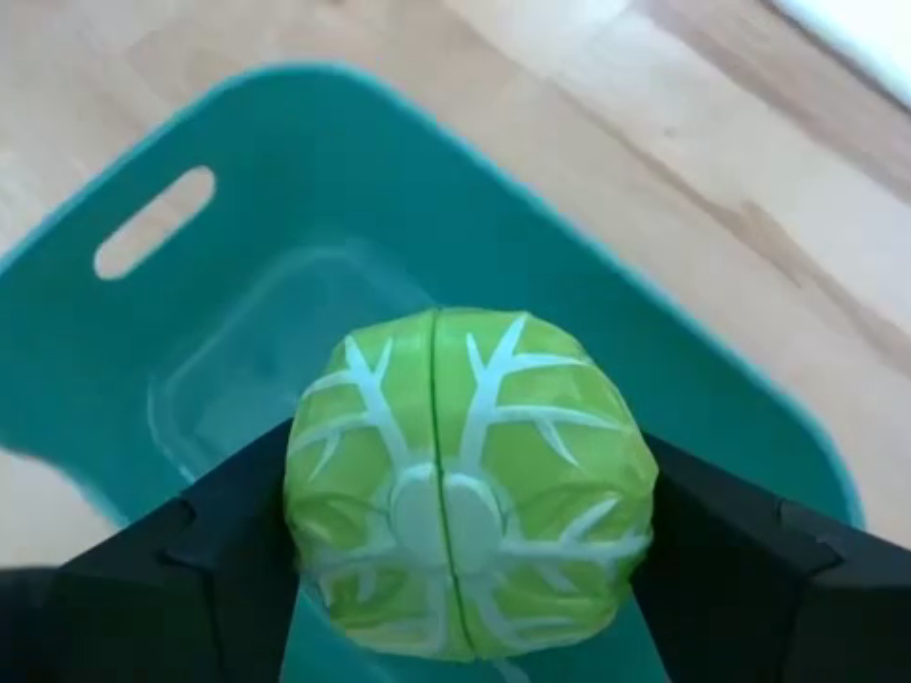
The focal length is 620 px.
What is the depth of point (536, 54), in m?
0.21
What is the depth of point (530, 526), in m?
0.07
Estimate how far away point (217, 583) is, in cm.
6.1
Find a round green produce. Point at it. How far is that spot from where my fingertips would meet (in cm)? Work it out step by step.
Where the fingertips would meet: at (468, 454), depth ≈ 11.0 cm
Round green produce: at (471, 477), depth ≈ 7.5 cm
Ahead = object depth - fingertip depth = 7.5 - 11.0 = -3.5 cm
Right of the fingertips ≈ -0.3 cm
Down from the fingertips ≈ -0.3 cm
Straight-line distance = sqrt(ahead^2 + right^2 + down^2) = sqrt((-3.5)^2 + (-0.3)^2 + (-0.3)^2) = 3.5 cm
